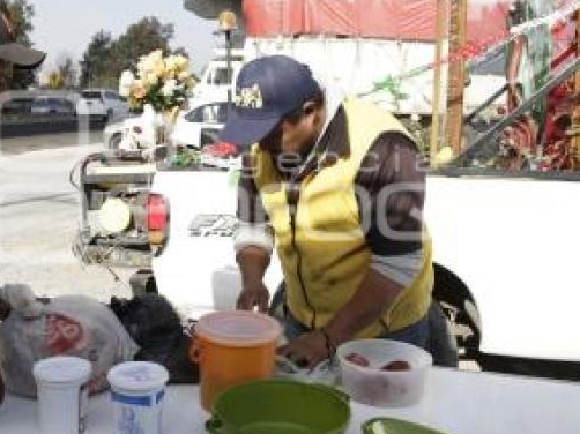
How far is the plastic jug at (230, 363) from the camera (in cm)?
191.6
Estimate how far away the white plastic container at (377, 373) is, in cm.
199.1
